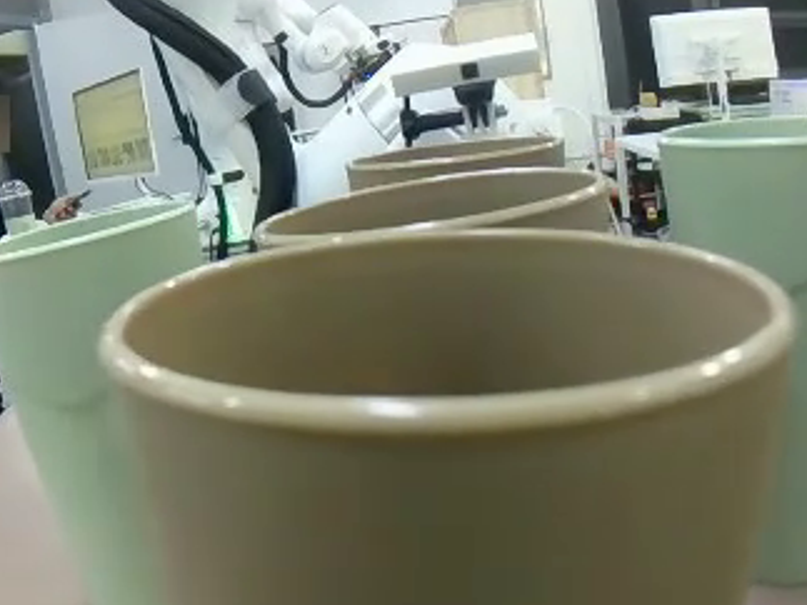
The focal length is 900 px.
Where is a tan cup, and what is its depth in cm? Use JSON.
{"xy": [460, 503], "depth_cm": 6.8}
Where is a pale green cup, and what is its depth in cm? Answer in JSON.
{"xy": [46, 286], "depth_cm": 26.5}
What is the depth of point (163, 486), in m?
0.079
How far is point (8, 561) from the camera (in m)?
0.417
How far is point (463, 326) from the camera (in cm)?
13.1
